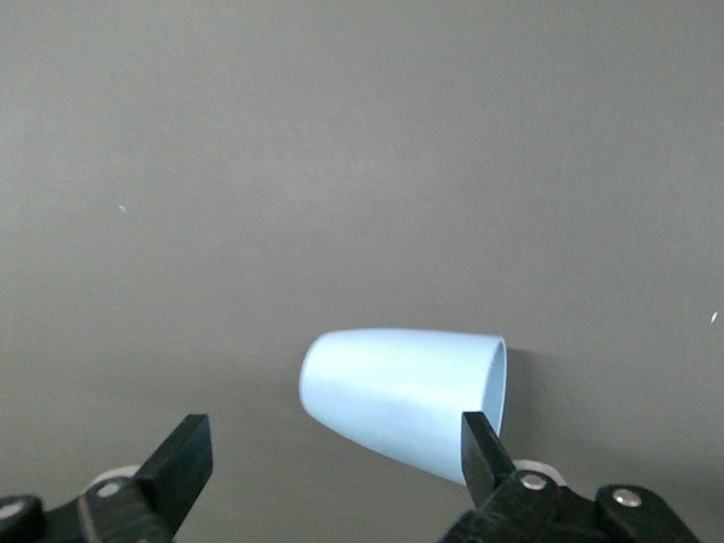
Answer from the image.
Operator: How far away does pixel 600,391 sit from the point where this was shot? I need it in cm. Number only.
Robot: 25.1
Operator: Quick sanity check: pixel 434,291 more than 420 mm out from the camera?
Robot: No
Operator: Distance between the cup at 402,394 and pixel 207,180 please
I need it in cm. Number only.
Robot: 24.1
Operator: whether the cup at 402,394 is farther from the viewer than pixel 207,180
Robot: No
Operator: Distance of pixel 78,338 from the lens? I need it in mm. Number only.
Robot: 396
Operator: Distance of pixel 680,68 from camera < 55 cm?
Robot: Yes
